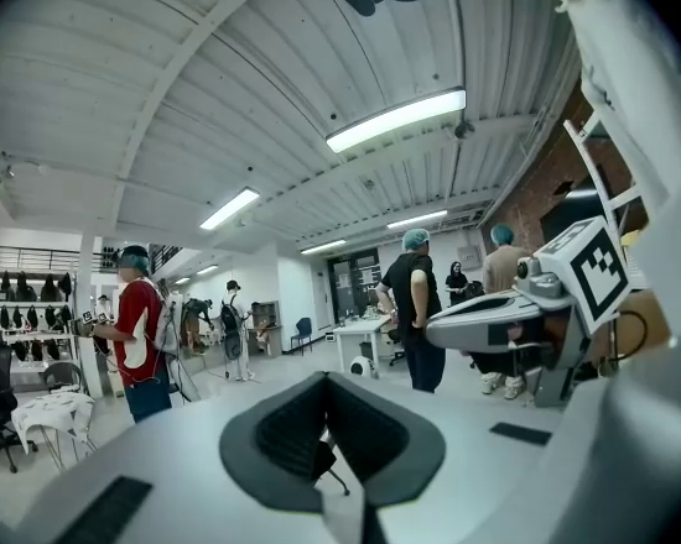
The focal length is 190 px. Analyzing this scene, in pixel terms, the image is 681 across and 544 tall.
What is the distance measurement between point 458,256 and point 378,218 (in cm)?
255.6

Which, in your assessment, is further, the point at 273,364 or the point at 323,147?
the point at 273,364

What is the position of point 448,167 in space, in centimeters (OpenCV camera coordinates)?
(167.6, -159.3, 248.0)

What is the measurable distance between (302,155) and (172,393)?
3.772m

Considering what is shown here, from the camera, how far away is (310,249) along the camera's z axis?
434.0 cm

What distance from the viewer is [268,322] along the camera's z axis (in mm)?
3969

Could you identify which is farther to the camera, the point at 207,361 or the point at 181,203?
the point at 207,361

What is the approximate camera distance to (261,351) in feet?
13.421

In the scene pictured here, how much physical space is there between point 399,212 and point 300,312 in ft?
10.807

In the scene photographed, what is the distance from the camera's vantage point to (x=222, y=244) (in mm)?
3787

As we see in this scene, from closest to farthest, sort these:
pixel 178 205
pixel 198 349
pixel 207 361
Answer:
pixel 178 205 → pixel 207 361 → pixel 198 349

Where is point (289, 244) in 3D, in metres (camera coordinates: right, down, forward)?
(-1.325, -0.734, 4.675)

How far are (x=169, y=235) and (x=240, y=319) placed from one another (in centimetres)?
231.7

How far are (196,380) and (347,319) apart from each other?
2.854m

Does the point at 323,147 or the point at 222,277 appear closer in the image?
the point at 323,147

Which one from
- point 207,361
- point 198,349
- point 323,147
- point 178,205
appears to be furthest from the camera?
point 198,349

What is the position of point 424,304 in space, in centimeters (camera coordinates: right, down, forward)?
(50.0, 19.2, 106.5)

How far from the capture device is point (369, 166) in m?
2.090

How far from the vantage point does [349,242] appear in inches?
191.64

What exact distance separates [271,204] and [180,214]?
1.630m

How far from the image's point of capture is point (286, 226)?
12.563 feet

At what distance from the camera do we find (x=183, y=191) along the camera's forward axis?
193.1 cm

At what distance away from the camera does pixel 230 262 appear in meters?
4.794
